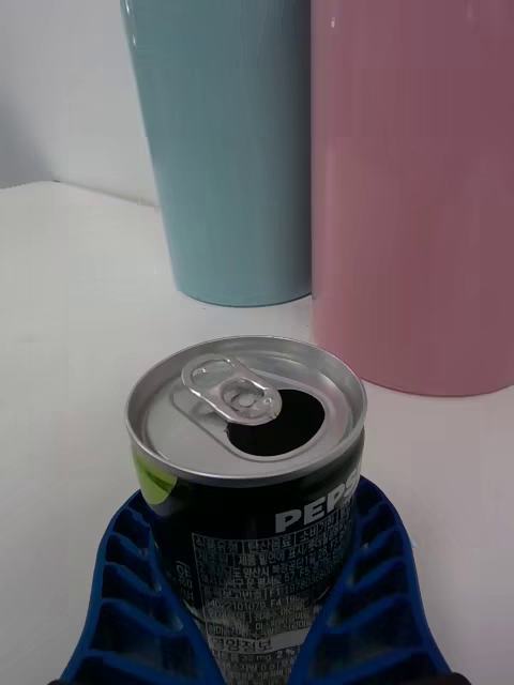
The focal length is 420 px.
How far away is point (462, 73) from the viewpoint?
0.159m

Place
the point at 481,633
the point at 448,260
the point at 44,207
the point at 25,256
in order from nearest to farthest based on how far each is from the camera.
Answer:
the point at 481,633 < the point at 448,260 < the point at 25,256 < the point at 44,207

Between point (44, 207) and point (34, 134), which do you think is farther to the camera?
point (34, 134)

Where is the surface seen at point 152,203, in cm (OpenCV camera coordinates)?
(-14.7, -20.9, 61.7)

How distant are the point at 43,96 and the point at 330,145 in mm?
689

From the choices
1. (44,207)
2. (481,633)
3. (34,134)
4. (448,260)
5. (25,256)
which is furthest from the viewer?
(34,134)

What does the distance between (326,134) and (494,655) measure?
226mm

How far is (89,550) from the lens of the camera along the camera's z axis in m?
0.178

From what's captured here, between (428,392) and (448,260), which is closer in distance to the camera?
(448,260)

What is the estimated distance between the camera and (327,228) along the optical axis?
0.778 ft

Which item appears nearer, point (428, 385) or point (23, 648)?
point (23, 648)

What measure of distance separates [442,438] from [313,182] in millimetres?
158

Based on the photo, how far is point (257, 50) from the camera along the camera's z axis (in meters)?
0.245

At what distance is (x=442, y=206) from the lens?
0.188 meters

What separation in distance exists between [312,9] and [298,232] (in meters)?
0.142

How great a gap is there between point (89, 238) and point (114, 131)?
0.195 metres

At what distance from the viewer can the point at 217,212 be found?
0.306 meters

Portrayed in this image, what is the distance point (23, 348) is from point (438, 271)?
0.946 feet

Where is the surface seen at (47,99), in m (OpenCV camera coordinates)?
(-0.335, -0.404, 0.680)

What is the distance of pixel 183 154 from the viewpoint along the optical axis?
0.955 feet

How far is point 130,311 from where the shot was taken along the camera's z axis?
35.2cm

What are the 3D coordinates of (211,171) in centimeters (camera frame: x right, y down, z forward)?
(-2.8, -12.0, 29.0)

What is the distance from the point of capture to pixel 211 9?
234mm
